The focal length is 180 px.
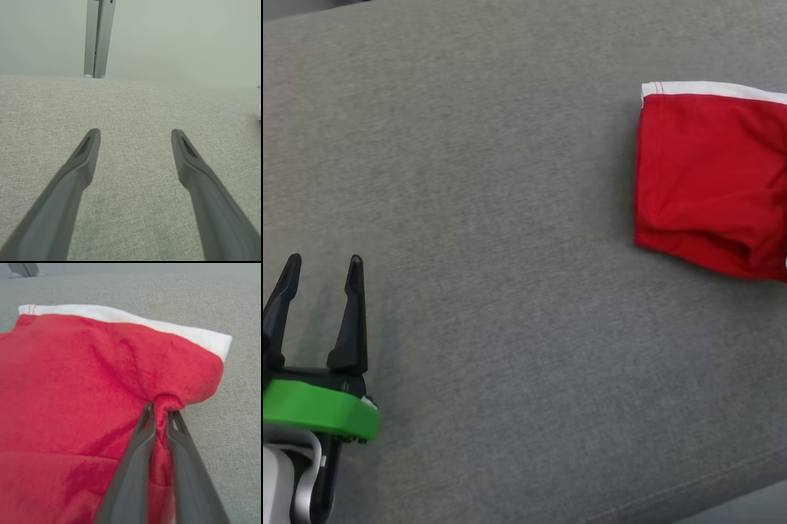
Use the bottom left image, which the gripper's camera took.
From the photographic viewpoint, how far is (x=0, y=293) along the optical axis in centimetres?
24.2

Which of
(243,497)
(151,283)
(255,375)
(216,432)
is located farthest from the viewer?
(151,283)

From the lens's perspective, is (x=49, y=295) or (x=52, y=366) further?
(x=49, y=295)

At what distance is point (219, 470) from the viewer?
4.85 inches

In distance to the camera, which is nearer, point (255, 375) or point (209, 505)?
point (209, 505)

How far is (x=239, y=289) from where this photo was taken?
24.8 cm

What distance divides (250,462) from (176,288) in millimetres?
231

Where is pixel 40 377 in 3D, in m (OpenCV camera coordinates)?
(-0.067, -0.012, 0.144)

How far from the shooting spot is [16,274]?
52.1cm

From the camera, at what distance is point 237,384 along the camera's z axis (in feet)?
0.518

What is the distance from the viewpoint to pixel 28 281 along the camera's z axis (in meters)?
0.258

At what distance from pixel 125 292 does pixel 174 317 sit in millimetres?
77

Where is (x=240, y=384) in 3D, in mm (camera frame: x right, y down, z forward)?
(104, -8, 158)

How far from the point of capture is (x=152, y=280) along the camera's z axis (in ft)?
0.833

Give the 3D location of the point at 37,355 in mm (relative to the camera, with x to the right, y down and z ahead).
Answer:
(-71, -29, 147)

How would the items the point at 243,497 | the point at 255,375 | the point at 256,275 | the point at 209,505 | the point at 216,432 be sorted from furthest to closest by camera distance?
the point at 256,275
the point at 255,375
the point at 216,432
the point at 243,497
the point at 209,505

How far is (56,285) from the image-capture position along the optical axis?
0.813ft

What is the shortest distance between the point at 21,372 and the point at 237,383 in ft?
0.596

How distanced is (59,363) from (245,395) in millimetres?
161

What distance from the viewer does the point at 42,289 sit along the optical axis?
24.4cm

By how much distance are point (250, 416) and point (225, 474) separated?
2.19 inches

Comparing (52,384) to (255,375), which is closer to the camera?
(52,384)

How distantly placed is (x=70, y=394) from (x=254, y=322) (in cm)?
22.5
